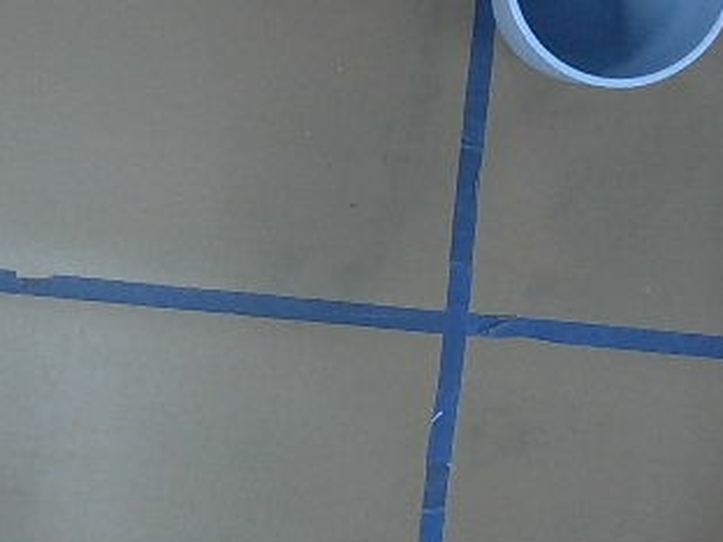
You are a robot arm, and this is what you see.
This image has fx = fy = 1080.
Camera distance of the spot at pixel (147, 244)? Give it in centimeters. About 46.3 centimeters.
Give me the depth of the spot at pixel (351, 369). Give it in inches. Somewhere near 18.6 inches.
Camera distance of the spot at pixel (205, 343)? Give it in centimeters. 46.9 centimeters or so.
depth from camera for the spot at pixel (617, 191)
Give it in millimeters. It's about 462 millimeters away.
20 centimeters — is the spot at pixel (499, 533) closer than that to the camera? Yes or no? No.
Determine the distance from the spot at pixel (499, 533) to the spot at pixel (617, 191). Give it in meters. About 0.160 meters apart.
